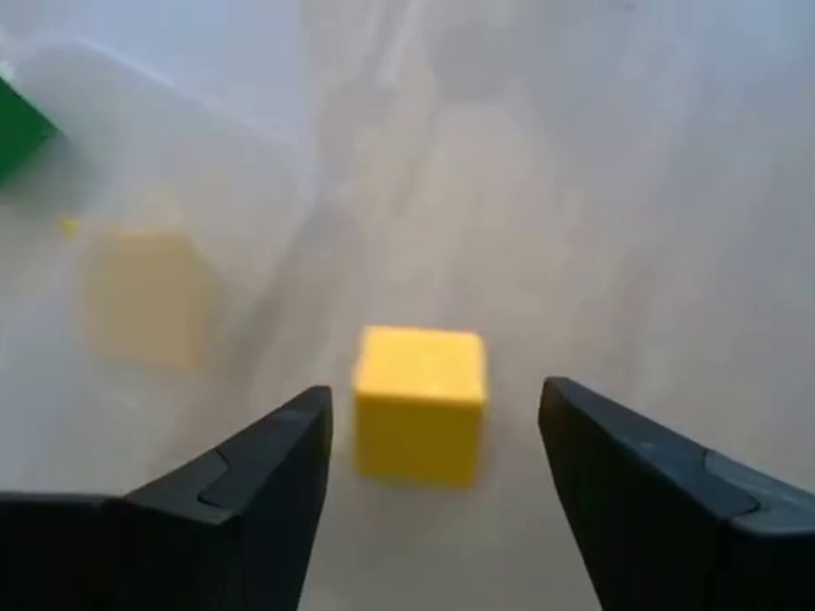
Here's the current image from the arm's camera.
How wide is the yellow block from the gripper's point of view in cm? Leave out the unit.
2.9

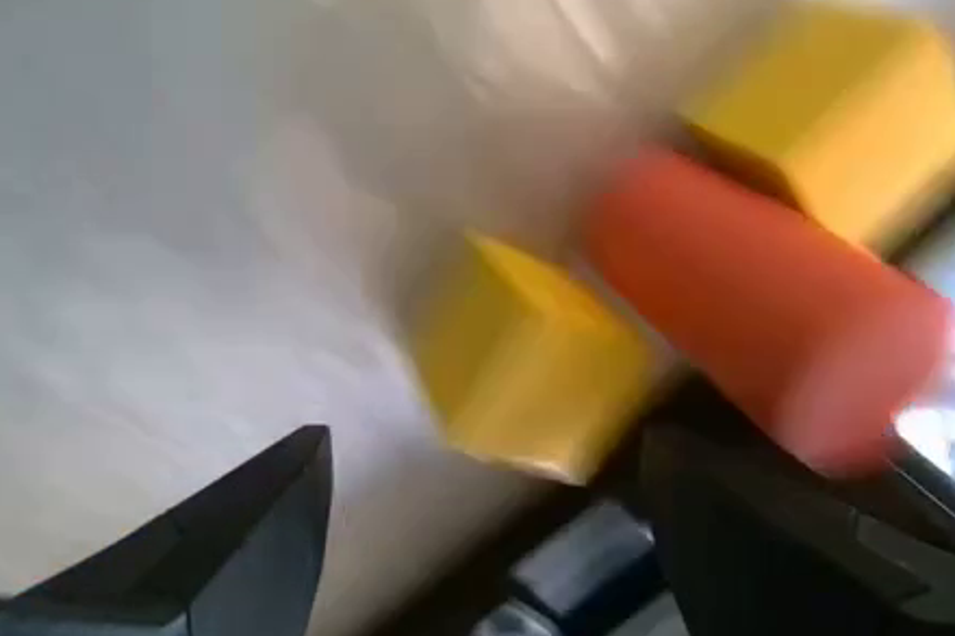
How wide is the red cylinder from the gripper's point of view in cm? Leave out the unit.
3.0

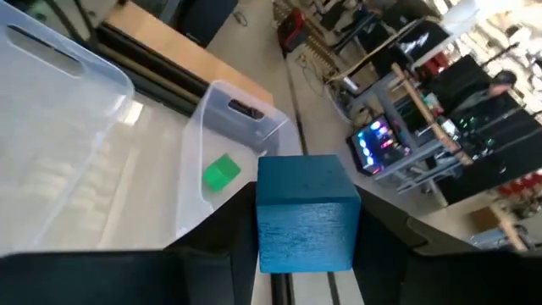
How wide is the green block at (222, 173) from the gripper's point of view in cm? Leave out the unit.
3.1

